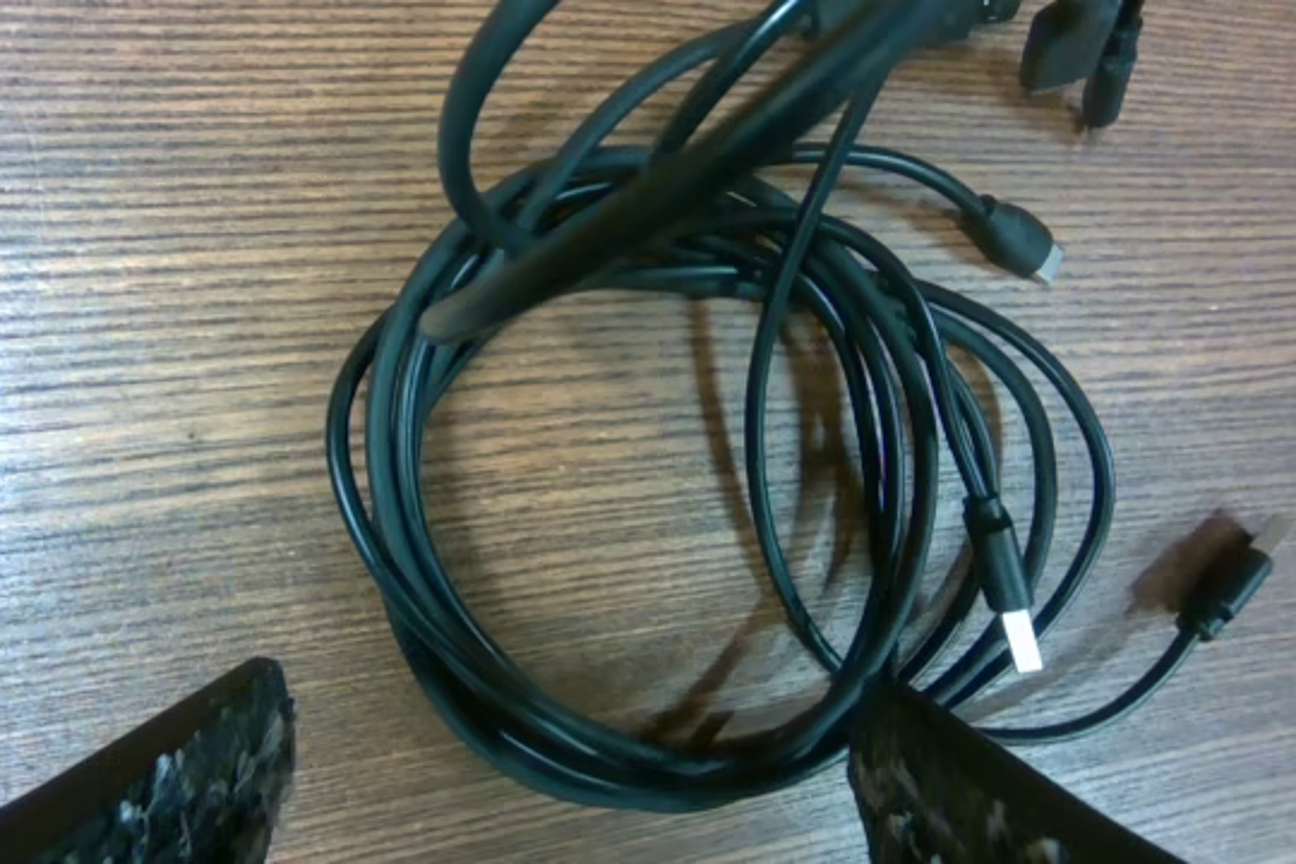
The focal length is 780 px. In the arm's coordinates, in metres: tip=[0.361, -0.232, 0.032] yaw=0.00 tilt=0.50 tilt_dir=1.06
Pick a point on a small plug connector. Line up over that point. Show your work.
Small plug connector: pixel (1230, 586)
Going straight down, the gripper lands at: (513, 618)
Error right in the image ≈ 0.162 m
Error up in the image ≈ -0.002 m
Image right, in the arm's axes = (cos(yaw), sin(yaw)) = (cos(0.00), sin(0.00)) = (1.000, 0.000)
Image up, in the arm's axes = (-sin(yaw), cos(yaw)) = (0.000, 1.000)
Move = error right × image right + error up × image up = 0.162 × (1.000, 0.000) + (-0.002) × (0.000, 1.000) = (0.162, -0.002) m
New position = tip + move = (0.361, -0.232) + (0.162, -0.002) = (0.523, -0.234) m
Length of the move = √(0.162² + (-0.002)²) = 0.162 m
Lined up to begin with (within 0.02 m)? 0.162 ≥ 0.02, so no
